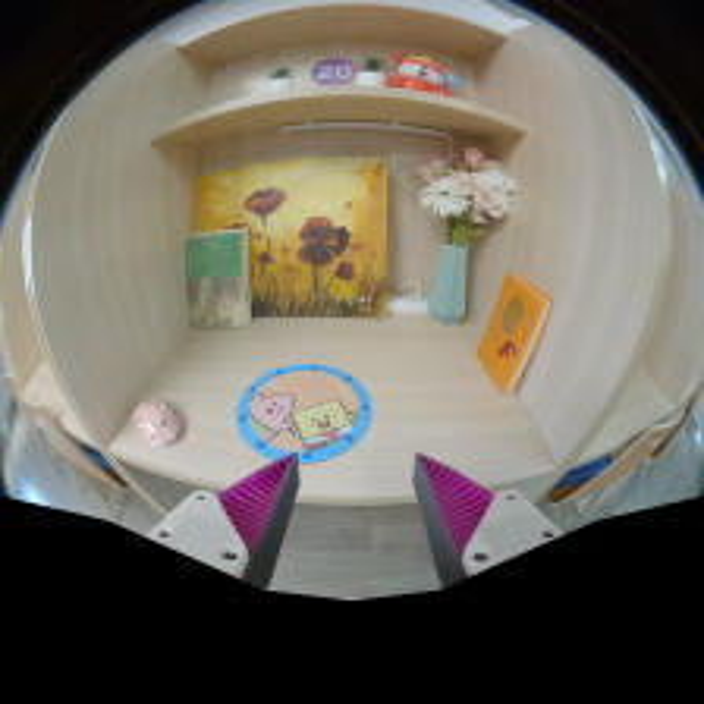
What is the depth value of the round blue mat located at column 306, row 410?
42.5cm or so.
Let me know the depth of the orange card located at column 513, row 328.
42.6cm.
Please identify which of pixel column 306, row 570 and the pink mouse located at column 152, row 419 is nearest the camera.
The closer one is the pink mouse located at column 152, row 419.
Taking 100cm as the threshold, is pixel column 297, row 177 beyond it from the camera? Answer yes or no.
no
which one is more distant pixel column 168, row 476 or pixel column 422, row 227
Pixel column 422, row 227 is further away.
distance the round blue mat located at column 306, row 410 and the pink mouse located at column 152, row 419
It comes to 25.7cm.
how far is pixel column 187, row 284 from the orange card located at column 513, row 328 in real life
Close to 74.3cm.
